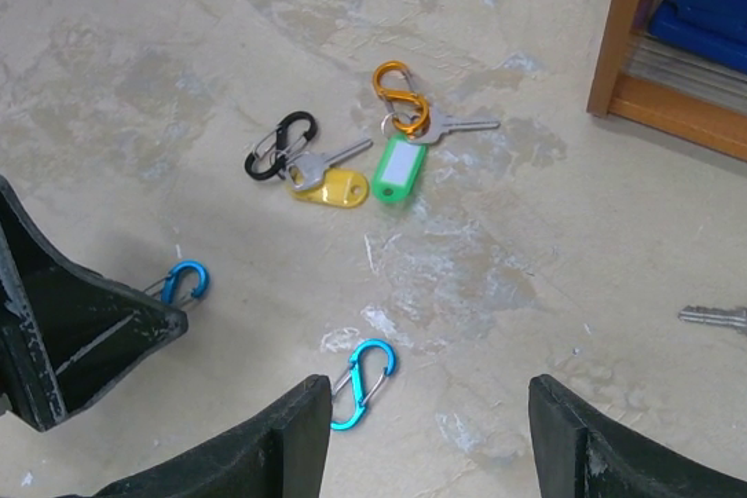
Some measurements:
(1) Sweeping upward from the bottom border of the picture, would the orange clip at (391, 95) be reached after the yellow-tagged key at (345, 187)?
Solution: Yes
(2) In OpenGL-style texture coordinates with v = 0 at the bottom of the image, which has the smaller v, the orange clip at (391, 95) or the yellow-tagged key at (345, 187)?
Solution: The yellow-tagged key
